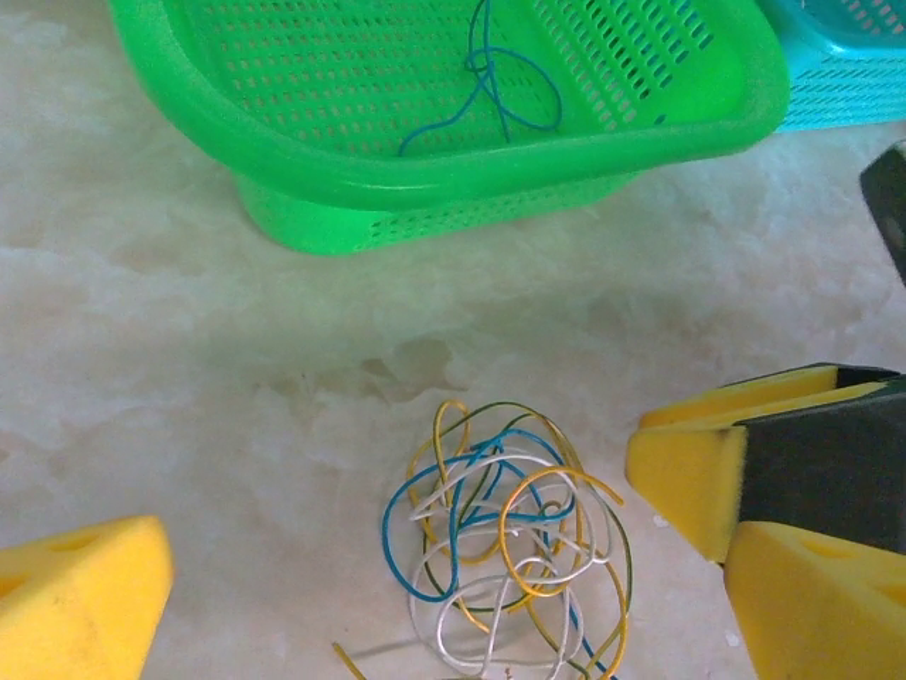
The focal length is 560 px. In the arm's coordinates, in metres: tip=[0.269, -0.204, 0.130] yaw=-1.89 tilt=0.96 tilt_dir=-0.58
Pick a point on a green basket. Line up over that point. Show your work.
Green basket: pixel (303, 92)
Where the gripper would land: (327, 582)
Gap right in the picture ≈ -0.036 m
Gap up in the picture ≈ 0.217 m
Picture right, in the arm's axes = (cos(yaw), sin(yaw)) = (cos(-1.89), sin(-1.89)) = (-0.314, -0.949)
Picture up, in the arm's axes = (-sin(yaw), cos(yaw)) = (0.949, -0.314)
Move = gap right · picture right + gap up · picture up = -0.036 · (-0.314, -0.949) + 0.217 · (0.949, -0.314) = (0.217, -0.034) m
New position = tip + move = (0.269, -0.204) + (0.217, -0.034) = (0.486, -0.238) m
Length of the move = √(0.217² + (-0.034)²) = 0.220 m
Lined up already (within 0.02 m)? 0.220 ≥ 0.02, so no
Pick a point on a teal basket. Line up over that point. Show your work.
Teal basket: pixel (844, 46)
Where the gripper would land: (327, 582)
Gap right in the picture ≈ 0.191 m
Gap up in the picture ≈ 0.223 m
Picture right, in the arm's axes = (cos(yaw), sin(yaw)) = (cos(-1.89), sin(-1.89)) = (-0.314, -0.949)
Picture up, in the arm's axes = (-sin(yaw), cos(yaw)) = (0.949, -0.314)
Move = gap right · picture right + gap up · picture up = 0.191 · (-0.314, -0.949) + 0.223 · (0.949, -0.314) = (0.152, -0.251) m
New position = tip + move = (0.269, -0.204) + (0.152, -0.251) = (0.421, -0.455) m
Length of the move = √(0.152² + (-0.251)²) = 0.293 m
Lined up already (within 0.02 m)? 0.293 ≥ 0.02, so no
